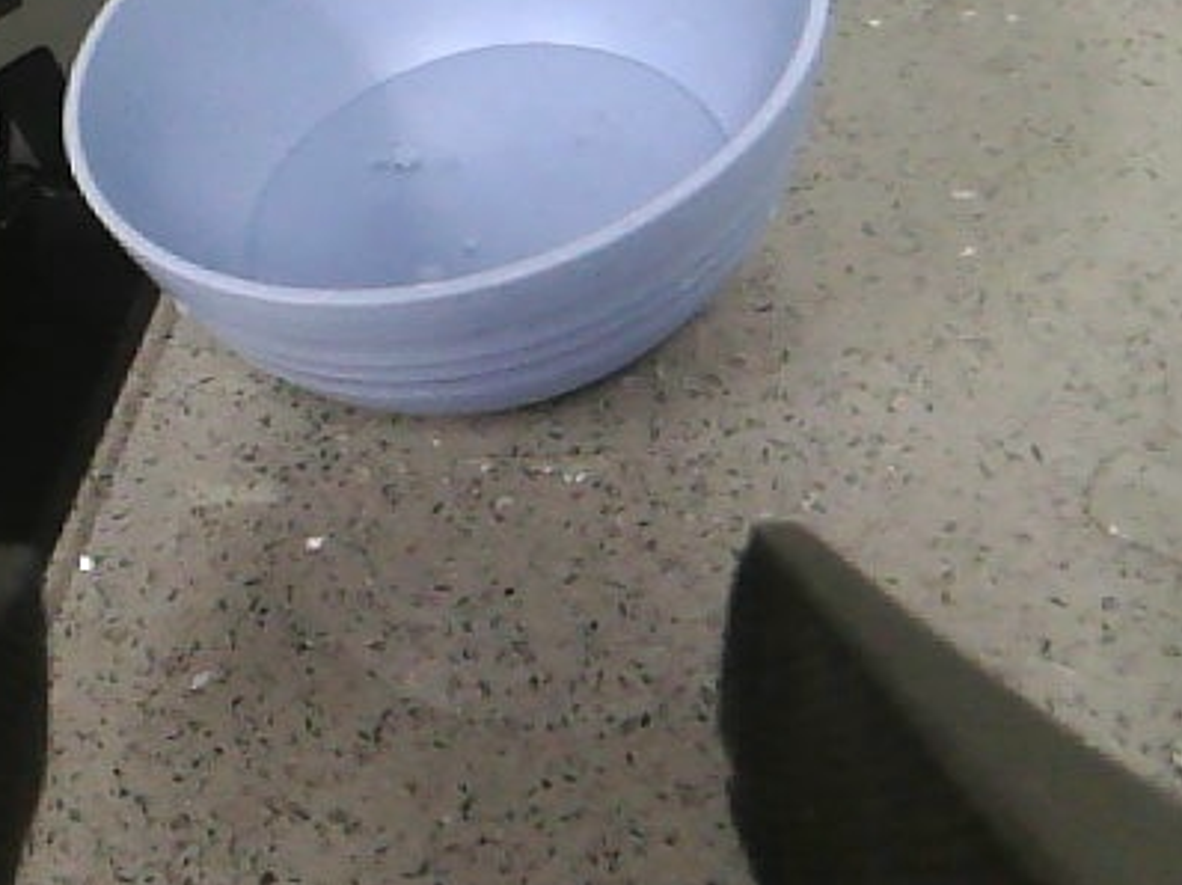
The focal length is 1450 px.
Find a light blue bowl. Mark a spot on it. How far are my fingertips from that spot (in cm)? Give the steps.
Where the fingertips would meet: at (405, 640), depth ≈ 11.7 cm
Light blue bowl: at (441, 111), depth ≈ 35.2 cm
Ahead = object depth − fingertip depth = 35.2 − 11.7 = 23.5 cm
Right of the fingertips ≈ 1.0 cm
Down from the fingertips ≈ -6.4 cm
Total distance = √(ahead² + right² + down²) = √(23.5² + 1.0² + (-6.4)²) = 24.4 cm
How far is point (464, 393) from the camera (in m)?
0.259
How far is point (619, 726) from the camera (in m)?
0.252
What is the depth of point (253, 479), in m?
0.309
